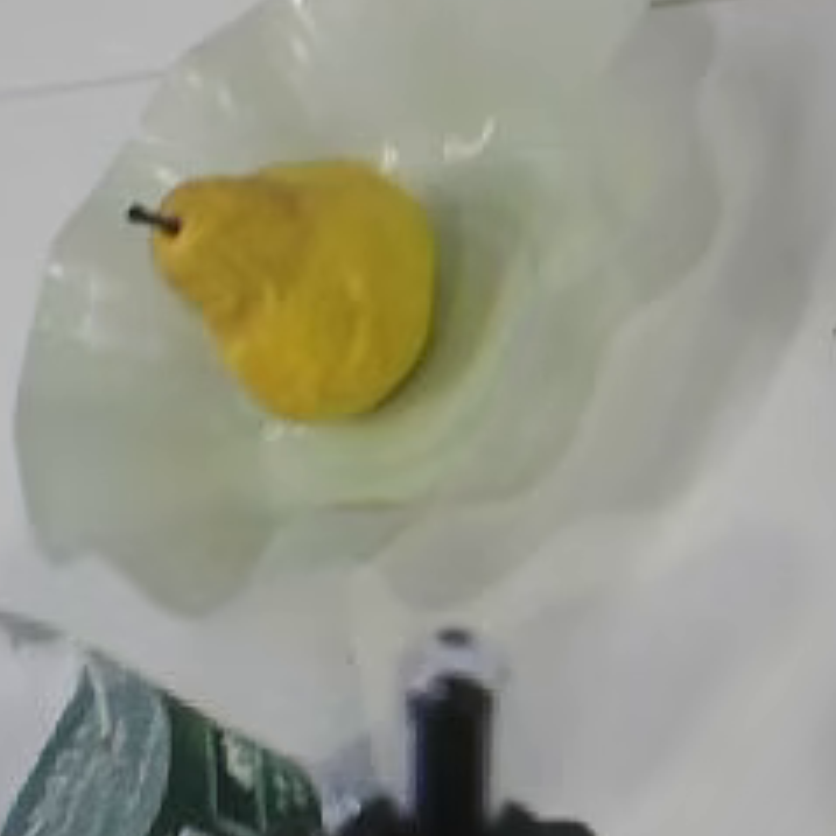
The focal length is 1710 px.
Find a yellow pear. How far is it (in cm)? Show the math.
Location: (306, 264)
Edges: (246, 176), (395, 388)
Size in the image = √((395 − 246)² + (388 − 176)²) = 259 px
True size ≈ 7.1 cm
Distance = focal length × true size ÷ size in the image = 1710 × 7.1 ÷ 259 = 46.9 cm
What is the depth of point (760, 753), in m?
0.378
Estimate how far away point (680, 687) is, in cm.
39.8
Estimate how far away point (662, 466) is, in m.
0.430
